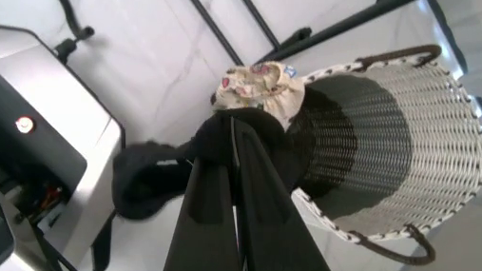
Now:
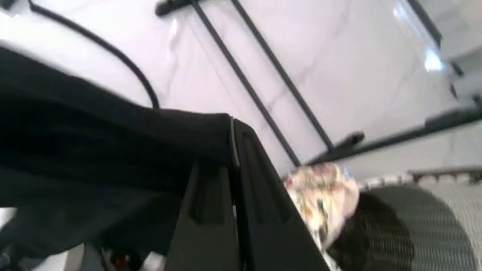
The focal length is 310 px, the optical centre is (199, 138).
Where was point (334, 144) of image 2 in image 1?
[280, 43]
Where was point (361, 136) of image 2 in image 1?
[308, 32]
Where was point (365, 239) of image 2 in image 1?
[312, 138]
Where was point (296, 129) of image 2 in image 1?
[238, 29]
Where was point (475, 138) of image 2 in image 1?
[418, 26]
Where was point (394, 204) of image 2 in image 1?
[339, 98]
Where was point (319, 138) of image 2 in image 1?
[265, 37]
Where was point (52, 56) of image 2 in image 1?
out of view
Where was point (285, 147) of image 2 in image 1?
[228, 50]
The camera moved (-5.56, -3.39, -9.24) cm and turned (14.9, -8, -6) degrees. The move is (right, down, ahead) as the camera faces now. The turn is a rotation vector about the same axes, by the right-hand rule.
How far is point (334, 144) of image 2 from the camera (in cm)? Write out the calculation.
Match in image 1: (280, 43)
Lens distortion: small
With the camera's turn undone = (280, 43) rotated by (-14.9, 8, 6) degrees = (330, 135)
Shift in y = 135 - 144 = -9 px, too small to triangulate
Depth ≈ 107.2 cm
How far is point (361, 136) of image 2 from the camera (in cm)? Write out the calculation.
Match in image 1: (308, 32)
Lens distortion: small
With the camera's turn undone = (308, 32) rotated by (-14.9, 8, 6) degrees = (359, 127)
Shift in y = 127 - 136 = -9 px, too small to triangulate
Depth ≈ 105.5 cm
